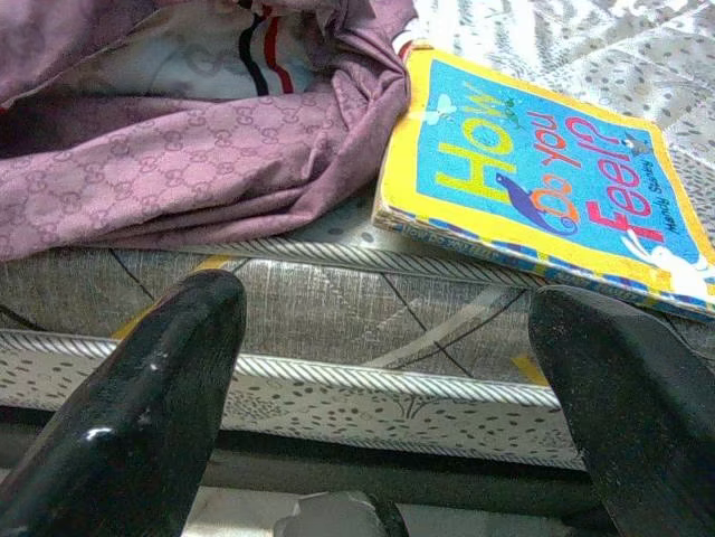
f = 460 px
Identify whichever of point [613, 468] and point [479, 175] lies farther from the camera.
Point [479, 175]
Identify whichever of point [657, 99] and point [203, 445] lies farther from the camera.
Point [657, 99]
Identify whichever of point [126, 234] and point [107, 364] lies farther from the camera.
Point [126, 234]
Report the depth value at point [596, 260]. No need to be exact.
About 218 mm
Find the distance between point [596, 260] and point [126, 234]. No need to be exact.
About 226 mm
